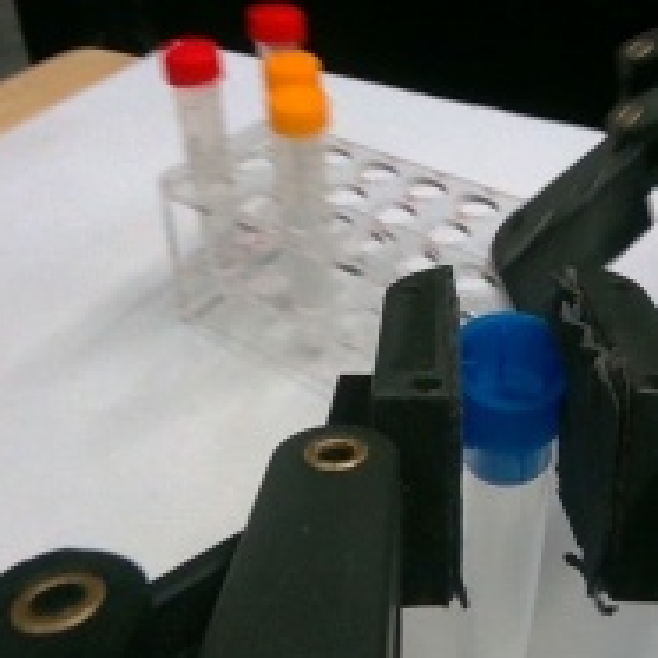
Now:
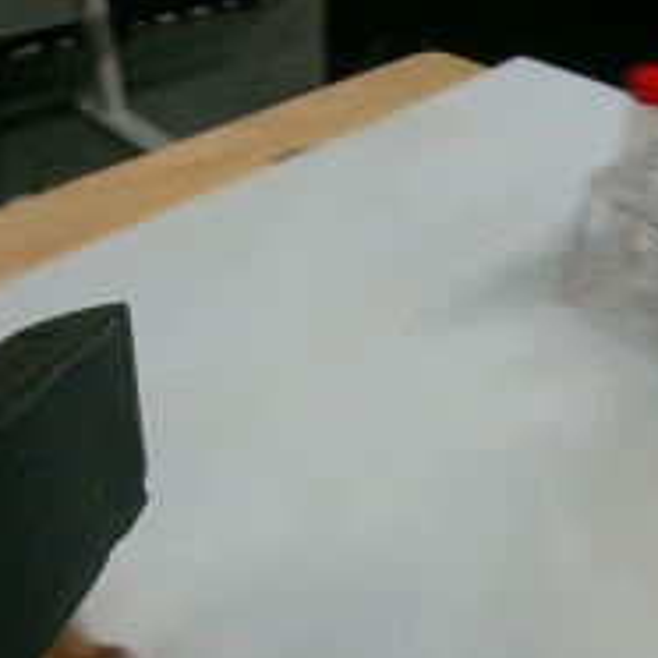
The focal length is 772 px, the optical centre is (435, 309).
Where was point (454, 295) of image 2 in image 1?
[54, 340]
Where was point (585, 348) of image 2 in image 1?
[209, 373]
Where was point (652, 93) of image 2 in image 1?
[184, 74]
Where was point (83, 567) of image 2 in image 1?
on the gripper
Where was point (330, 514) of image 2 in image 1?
out of view
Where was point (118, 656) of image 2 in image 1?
out of view
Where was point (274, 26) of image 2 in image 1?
out of view
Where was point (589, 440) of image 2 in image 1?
[199, 487]
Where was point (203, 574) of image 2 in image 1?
out of view
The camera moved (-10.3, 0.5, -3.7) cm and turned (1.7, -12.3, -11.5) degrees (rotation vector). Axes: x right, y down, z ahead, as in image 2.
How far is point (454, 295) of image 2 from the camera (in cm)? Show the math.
Match in image 1: (54, 340)
Lens distortion: small
Without the rotation = (54, 340) rotated by (-1.7, 12.3, 11.5) degrees = (241, 305)
Disparity in x = 241 - 454 = -213 px
Pixels from centre = 241 - 435 = -194 px
Depth = (focal length · move right - pixels from centre · move ahead) / disparity = (772 · (-10.3) - (-194) · (-3.7)) / (-213) = (-7951.6 - 717.8) / (-213) = -8669.4 / (-213) = 40.7 cm
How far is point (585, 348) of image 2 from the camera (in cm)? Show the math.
Match in image 1: (209, 373)
Lens distortion: small
Without the rotation = (209, 373) rotated by (-1.7, 12.3, 11.5) degrees = (369, 365)
Disparity in x = 369 - 585 = -216 px
Pixels from centre = 369 - 435 = -66 px
Depth = (focal length · move right - pixels from centre · move ahead) / disparity = (772 · (-10.3) - (-66) · (-3.7)) / (-216) = (-7951.6 - 244.2) / (-216) = -8195.8 / (-216) = 37.9 cm
